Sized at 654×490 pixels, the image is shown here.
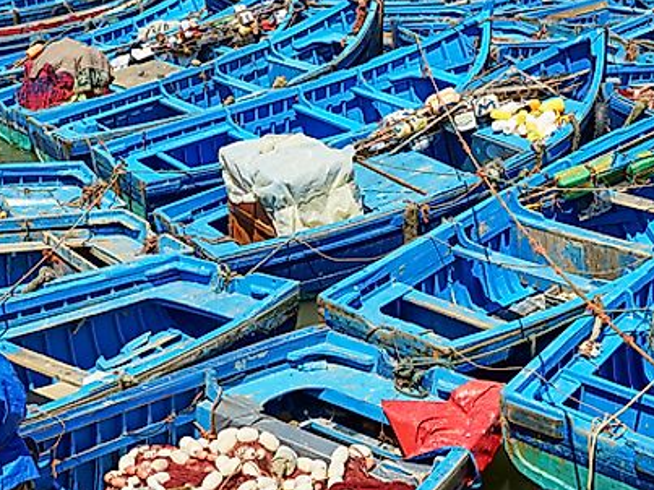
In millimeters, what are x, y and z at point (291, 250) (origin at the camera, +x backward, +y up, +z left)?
(-10620, -41, 305)

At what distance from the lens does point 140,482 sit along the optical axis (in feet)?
24.3

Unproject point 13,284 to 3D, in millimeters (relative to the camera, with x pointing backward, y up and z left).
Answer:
(-10768, -328, 2717)

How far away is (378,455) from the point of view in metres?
7.56

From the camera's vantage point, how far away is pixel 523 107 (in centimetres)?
1391

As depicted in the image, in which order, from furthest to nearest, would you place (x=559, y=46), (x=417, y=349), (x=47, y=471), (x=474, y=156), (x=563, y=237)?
(x=559, y=46) > (x=474, y=156) > (x=563, y=237) > (x=417, y=349) > (x=47, y=471)

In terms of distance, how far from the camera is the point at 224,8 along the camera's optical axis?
68.5 feet

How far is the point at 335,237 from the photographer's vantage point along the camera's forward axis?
10790 millimetres

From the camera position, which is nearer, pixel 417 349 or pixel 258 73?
pixel 417 349

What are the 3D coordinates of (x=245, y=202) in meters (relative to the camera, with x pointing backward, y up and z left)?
(-11.05, 0.40, 0.73)

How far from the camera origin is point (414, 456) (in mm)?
7474

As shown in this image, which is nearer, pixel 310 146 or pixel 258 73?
pixel 310 146

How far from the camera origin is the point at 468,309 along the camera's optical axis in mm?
9529

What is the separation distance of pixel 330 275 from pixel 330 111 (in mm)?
4335

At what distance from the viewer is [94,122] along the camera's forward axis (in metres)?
14.8

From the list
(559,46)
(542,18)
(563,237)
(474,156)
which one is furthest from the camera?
(542,18)

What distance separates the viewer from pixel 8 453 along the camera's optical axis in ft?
22.1

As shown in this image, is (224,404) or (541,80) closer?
(224,404)

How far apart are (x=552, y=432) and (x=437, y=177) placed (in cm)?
477

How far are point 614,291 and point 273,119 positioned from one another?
650cm

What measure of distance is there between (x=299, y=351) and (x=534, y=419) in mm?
1974

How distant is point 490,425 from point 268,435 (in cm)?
151

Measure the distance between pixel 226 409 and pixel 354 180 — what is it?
3.86 meters
